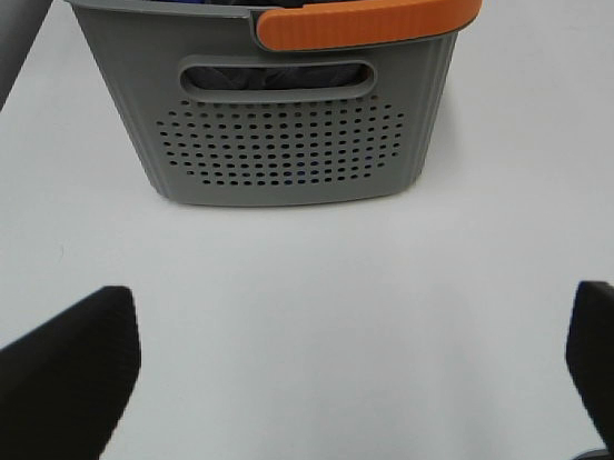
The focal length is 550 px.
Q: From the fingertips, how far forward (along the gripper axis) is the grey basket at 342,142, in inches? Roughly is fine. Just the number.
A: 11
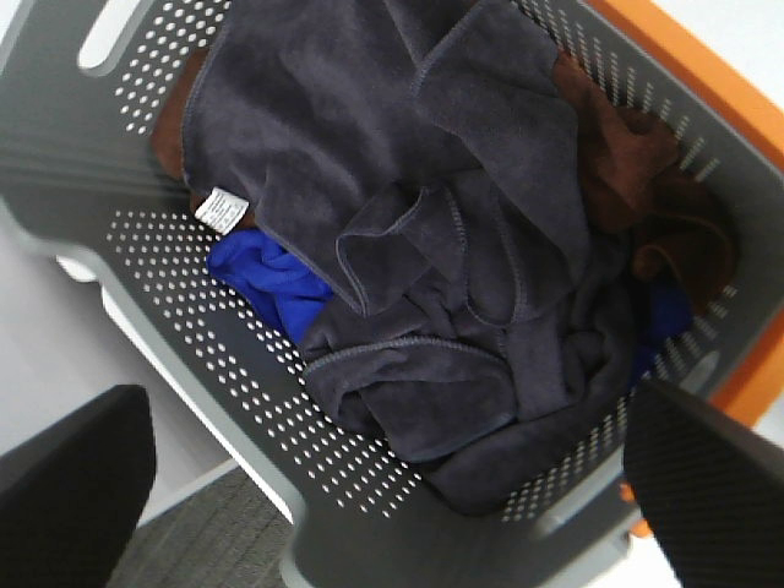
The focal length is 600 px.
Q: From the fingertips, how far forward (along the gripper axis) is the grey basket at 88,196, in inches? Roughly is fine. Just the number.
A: 11
